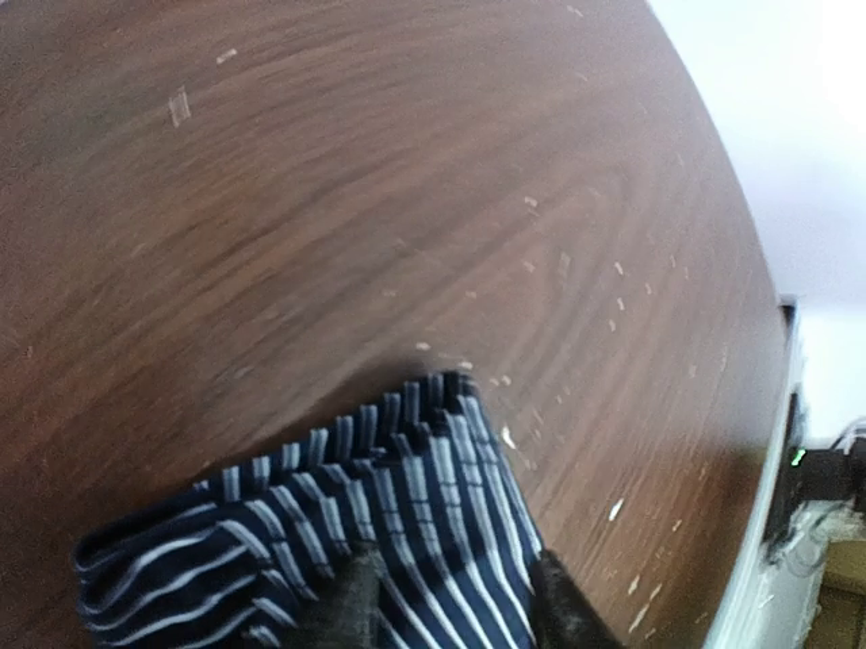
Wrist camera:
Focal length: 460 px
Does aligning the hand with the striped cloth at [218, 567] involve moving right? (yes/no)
No
